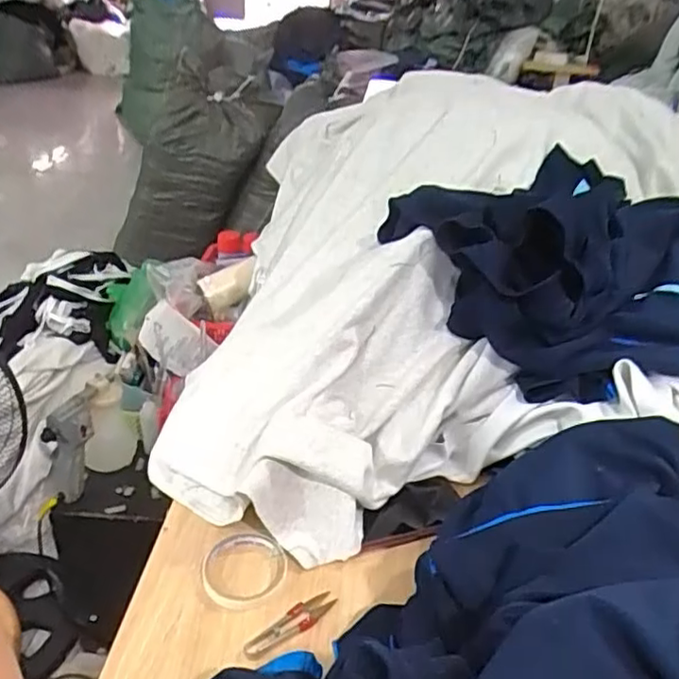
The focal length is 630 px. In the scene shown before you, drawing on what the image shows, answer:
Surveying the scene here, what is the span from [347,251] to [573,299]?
369 mm

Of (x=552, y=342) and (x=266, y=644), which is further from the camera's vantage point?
(x=552, y=342)

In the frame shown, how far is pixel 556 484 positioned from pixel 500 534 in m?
0.07

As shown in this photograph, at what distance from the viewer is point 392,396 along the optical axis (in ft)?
2.56

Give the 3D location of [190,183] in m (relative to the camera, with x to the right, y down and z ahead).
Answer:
(-0.602, -0.628, 2.531)

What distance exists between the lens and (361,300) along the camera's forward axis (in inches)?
30.52

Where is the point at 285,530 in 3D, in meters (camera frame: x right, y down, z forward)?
(-0.058, 0.205, 0.676)

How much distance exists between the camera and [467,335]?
2.552 feet

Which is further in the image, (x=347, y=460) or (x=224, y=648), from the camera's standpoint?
(x=347, y=460)

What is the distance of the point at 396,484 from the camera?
2.406ft

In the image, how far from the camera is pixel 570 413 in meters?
0.74

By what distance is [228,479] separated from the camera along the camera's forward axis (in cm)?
73.8

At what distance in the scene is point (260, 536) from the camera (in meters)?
0.69

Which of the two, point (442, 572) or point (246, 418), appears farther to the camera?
point (246, 418)

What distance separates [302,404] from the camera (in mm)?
728

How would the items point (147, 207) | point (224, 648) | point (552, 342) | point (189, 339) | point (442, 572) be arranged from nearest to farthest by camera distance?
point (442, 572)
point (224, 648)
point (552, 342)
point (189, 339)
point (147, 207)

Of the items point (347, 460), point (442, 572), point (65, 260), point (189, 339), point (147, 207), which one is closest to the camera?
point (442, 572)

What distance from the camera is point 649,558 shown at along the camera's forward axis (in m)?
0.48

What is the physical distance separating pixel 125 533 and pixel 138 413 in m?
0.24

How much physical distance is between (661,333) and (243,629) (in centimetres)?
58.1

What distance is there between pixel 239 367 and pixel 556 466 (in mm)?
457

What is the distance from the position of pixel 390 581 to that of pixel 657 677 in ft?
1.12

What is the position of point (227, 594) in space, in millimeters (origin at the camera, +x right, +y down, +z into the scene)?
(-113, 255, 628)
